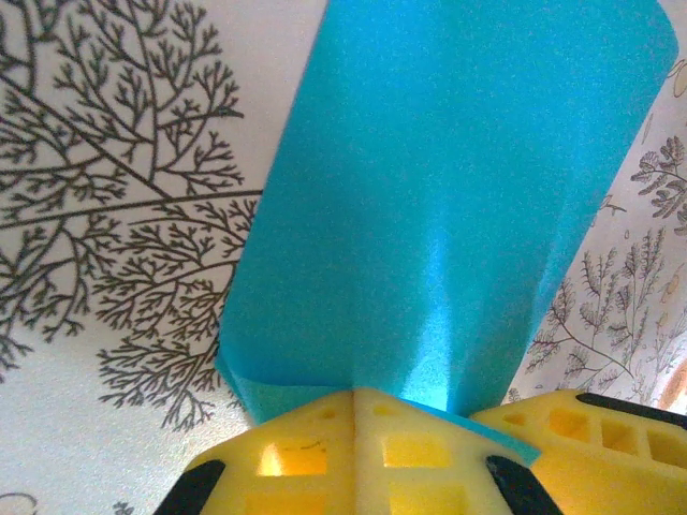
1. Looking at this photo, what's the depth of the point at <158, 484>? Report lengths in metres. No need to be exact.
Estimated at 0.08 m.
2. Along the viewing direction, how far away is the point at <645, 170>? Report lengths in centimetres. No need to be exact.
Estimated at 13 cm.
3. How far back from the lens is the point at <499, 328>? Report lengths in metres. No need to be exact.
Approximately 0.12 m.
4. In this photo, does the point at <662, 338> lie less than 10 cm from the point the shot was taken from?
No
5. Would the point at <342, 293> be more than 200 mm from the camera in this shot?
No
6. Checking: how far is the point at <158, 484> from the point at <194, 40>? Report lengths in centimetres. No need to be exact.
Straight line: 7 cm.
